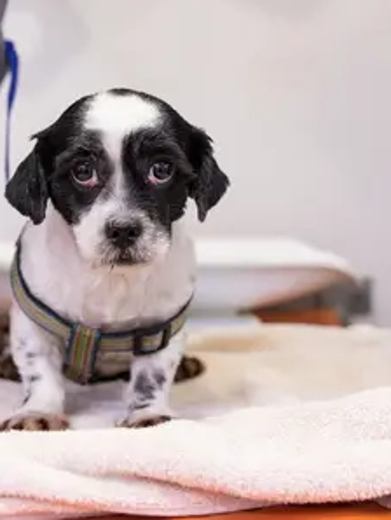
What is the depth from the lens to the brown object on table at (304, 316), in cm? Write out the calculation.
Edges: (253, 313), (343, 318)
Real size across the view: about 12.4 cm
Size in pixels = sqrt((343 - 253)^2 + (318 - 313)^2) = 90 px
Focal length: about 1000 px
Distance = focal length * real size / size in pixels = 1000 * 12.4 / 90 = 137.8 cm
